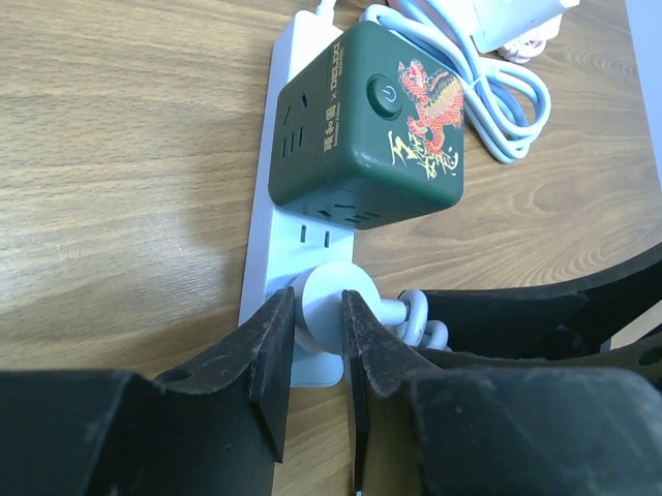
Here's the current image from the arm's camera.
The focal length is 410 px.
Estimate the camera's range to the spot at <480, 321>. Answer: 190 mm.
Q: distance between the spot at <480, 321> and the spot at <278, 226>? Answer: 104 mm.
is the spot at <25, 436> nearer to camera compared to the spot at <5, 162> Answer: Yep.
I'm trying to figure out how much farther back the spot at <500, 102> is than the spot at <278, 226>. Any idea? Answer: 144 mm.
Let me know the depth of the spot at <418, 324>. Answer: 171 mm.
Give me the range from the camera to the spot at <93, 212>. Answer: 154 mm.
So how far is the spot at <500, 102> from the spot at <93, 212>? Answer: 294 mm.
